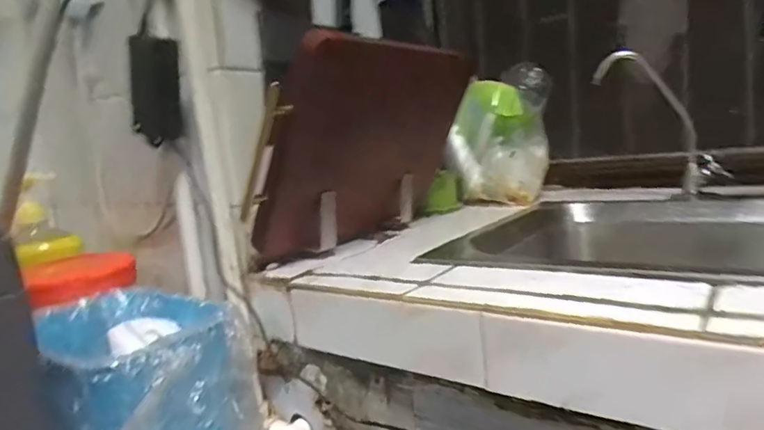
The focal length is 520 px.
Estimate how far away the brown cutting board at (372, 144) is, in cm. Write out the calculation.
Opposite edges: (313, 28), (268, 264)
Real span: about 29.3 cm
Apparent span = sqrt((313 - 268)^2 + (264 - 28)^2) = 240 px
Depth = focal length * real span / apparent span = 520 * 29.3 / 240 = 63.5 cm
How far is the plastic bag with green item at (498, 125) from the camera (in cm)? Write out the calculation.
Opposite edges: (520, 62), (520, 204)
Real span: about 24.5 cm
Apparent span = 204 - 62 = 142 px
Depth = focal length * real span / apparent span = 520 * 24.5 / 142 = 89.7 cm
